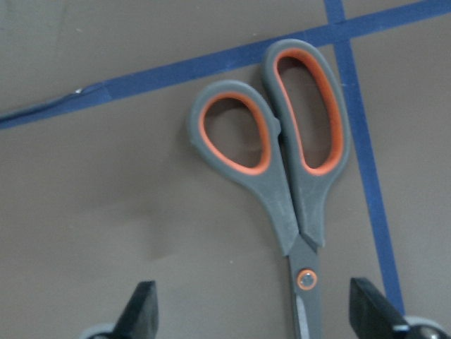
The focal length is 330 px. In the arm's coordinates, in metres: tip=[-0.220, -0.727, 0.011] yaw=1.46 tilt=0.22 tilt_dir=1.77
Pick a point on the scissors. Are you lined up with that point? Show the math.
Scissors: pixel (297, 177)
Where the gripper would land: (245, 279)
Gap right in the image ≈ 0.022 m
Gap up in the image ≈ 0.054 m
Image right, in the arm's axes = (cos(yaw), sin(yaw)) = (cos(1.46), sin(1.46)) = (0.111, 0.994)
Image up, in the arm's axes = (-sin(yaw), cos(yaw)) = (-0.994, 0.111)
Move = gap right · image right + gap up · image up = 0.022 · (0.111, 0.994) + 0.054 · (-0.994, 0.111) = (-0.051, 0.028) m
Goal = tip + move = (-0.220, -0.727) + (-0.051, 0.028) = (-0.271, -0.699) m
Length of the move = √((-0.051)² + 0.028²) = 0.058 m
Lined up (within 0.02 m)? 0.058 ≥ 0.02, so no
